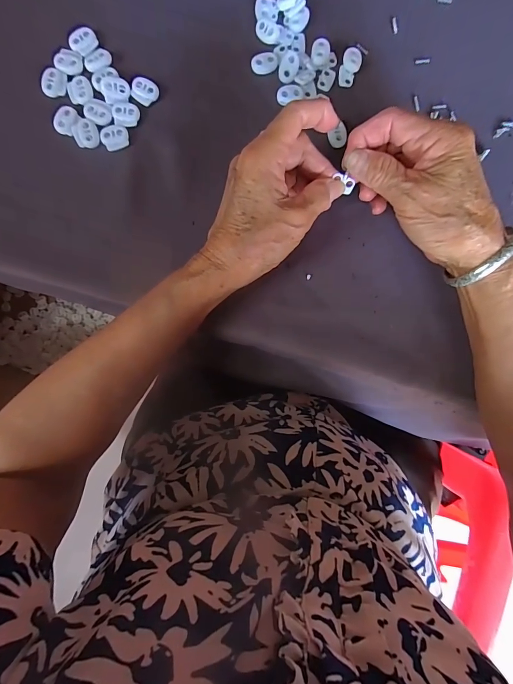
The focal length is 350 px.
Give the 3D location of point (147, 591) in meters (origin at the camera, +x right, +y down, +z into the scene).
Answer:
(-0.057, 0.129, 0.178)

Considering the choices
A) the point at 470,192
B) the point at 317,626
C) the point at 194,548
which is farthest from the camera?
the point at 470,192

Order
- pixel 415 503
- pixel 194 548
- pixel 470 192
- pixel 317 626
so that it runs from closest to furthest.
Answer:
pixel 317 626 < pixel 194 548 < pixel 470 192 < pixel 415 503

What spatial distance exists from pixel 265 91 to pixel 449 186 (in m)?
0.177

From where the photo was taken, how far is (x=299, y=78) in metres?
0.294

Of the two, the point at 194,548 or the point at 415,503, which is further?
the point at 415,503

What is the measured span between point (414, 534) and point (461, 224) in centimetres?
25.2

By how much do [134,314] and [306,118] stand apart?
0.178 m

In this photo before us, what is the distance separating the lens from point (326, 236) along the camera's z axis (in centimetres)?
29.8

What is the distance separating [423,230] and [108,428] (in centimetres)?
27.2

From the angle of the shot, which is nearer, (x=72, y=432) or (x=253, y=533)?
(x=253, y=533)

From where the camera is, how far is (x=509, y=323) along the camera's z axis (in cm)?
24.5

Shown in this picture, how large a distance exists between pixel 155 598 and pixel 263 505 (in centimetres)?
9.8

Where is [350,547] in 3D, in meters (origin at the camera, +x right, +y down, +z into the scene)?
(0.059, 0.129, 0.216)

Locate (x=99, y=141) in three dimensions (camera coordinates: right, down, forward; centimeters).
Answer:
(-13.0, -16.5, 28.5)

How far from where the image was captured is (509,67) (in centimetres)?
30.4

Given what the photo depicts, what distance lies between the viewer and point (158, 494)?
0.917 feet

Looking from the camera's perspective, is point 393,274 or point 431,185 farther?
point 393,274

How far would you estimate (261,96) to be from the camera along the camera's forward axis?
293mm

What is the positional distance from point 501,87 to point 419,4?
10.3 cm

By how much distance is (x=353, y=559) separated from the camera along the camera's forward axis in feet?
0.688

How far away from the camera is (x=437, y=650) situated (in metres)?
0.183

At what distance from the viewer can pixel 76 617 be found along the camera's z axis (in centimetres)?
18.4
